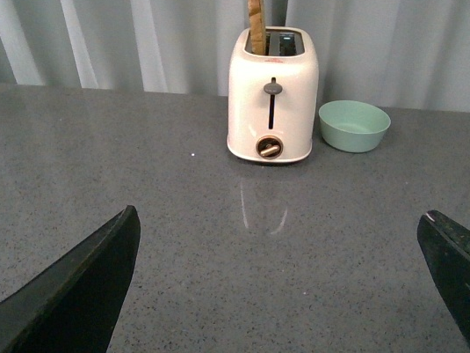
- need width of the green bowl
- Something like 11.2 centimetres.
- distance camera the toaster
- Close to 45.1 centimetres.
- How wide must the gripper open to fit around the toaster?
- Around 12.1 centimetres across.
